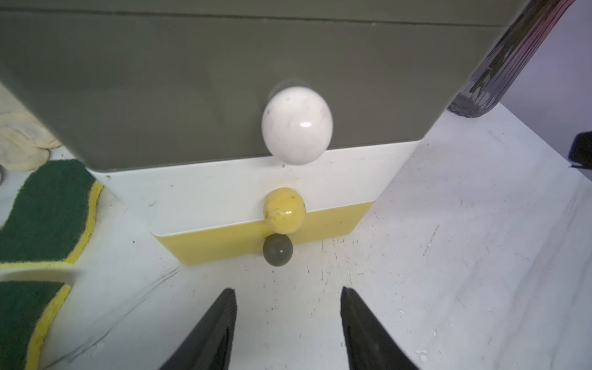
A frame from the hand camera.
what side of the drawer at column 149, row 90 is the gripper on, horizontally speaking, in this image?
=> right
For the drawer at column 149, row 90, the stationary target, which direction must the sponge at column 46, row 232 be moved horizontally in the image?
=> right
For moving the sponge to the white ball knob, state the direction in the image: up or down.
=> up
